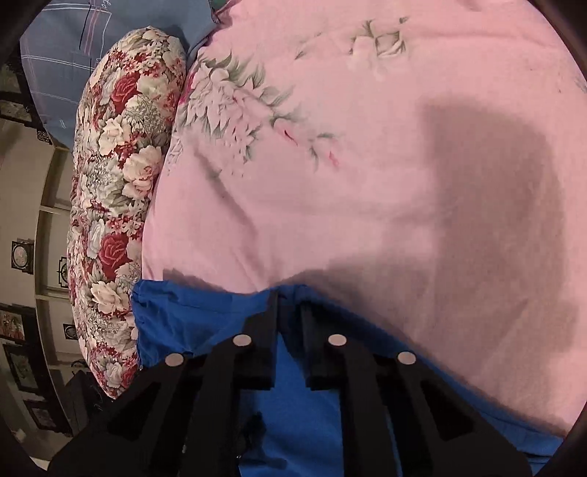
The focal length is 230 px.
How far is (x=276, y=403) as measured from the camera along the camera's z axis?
127 mm

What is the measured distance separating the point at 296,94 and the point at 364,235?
0.385 ft

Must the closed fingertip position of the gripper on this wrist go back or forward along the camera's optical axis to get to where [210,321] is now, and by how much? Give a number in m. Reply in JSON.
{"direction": "forward", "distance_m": 0.040}

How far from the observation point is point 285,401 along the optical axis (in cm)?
12.4

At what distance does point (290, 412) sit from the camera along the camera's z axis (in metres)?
0.121

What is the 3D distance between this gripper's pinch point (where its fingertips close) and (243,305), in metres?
0.048

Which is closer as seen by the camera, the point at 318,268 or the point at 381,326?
the point at 381,326

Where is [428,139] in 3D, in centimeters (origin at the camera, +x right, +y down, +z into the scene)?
(7.2, -5.2, 9.3)

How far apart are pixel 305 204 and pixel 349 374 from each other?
0.103 m

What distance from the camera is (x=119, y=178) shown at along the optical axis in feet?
0.880

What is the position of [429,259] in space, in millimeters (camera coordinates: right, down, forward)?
(67, 9, 93)

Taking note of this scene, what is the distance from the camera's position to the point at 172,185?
27.0 cm

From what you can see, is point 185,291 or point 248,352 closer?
point 248,352

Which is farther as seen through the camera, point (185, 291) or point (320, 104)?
point (185, 291)

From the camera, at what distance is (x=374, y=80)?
4.32 inches

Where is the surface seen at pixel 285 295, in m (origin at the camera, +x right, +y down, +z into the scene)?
(-0.003, 0.032, 0.127)

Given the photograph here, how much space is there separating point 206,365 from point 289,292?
71mm

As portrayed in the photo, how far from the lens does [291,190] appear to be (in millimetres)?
147

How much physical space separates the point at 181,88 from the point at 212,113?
195 millimetres

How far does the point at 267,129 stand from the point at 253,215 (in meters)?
0.070

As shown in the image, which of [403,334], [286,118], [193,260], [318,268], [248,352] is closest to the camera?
[248,352]

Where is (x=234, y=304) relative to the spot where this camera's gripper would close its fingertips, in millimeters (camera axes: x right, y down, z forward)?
(-43, 13, 34)

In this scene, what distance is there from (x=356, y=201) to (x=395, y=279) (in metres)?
0.047

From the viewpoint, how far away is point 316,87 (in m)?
0.136

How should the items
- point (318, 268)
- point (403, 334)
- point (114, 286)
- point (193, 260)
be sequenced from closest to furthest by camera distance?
point (403, 334)
point (318, 268)
point (193, 260)
point (114, 286)

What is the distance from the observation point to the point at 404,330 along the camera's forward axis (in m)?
0.096

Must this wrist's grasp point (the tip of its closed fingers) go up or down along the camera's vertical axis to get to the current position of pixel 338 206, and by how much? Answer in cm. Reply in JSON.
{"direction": "up", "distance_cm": 5.5}
